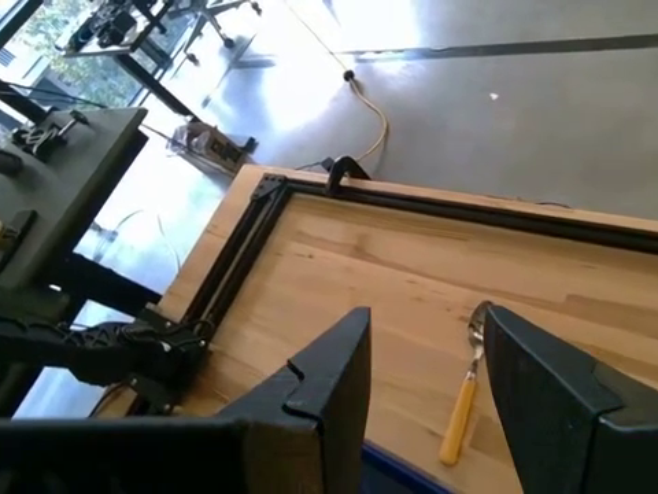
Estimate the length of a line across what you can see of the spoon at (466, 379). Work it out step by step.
Real span ≈ 19.3 cm
Opposite edges: (447, 465), (484, 301)
Apparent span = √((484 - 447)² + (465 - 301)²) = 168 px
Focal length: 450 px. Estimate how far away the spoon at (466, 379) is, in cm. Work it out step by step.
Depth = focal length × real span / apparent span = 450 × 19.3 / 168 = 51.7 cm
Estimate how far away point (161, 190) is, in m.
2.84
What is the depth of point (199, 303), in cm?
78.4
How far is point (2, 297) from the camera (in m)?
0.88
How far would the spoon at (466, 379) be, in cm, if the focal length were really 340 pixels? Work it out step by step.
Depth = focal length × real span / apparent span = 340 × 19.3 / 168 = 39.1 cm
